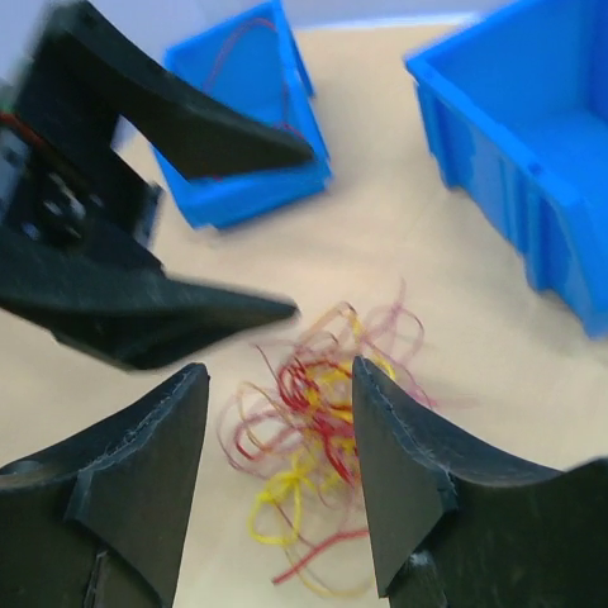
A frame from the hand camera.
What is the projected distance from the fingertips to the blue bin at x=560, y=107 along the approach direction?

0.332 m.

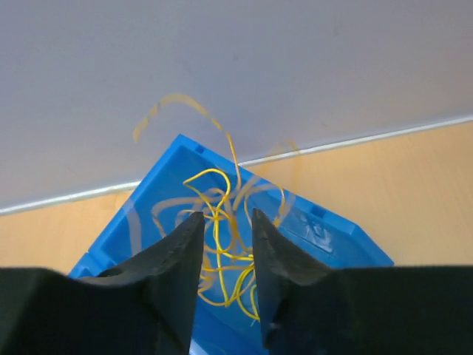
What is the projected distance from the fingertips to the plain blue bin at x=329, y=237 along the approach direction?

0.043 m.

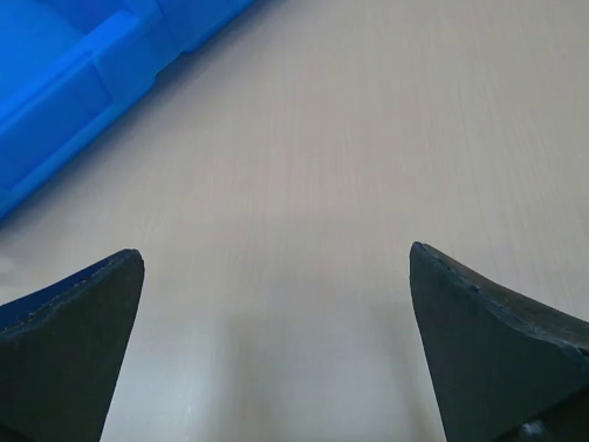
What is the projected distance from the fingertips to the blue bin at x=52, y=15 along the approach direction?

0.213 m.

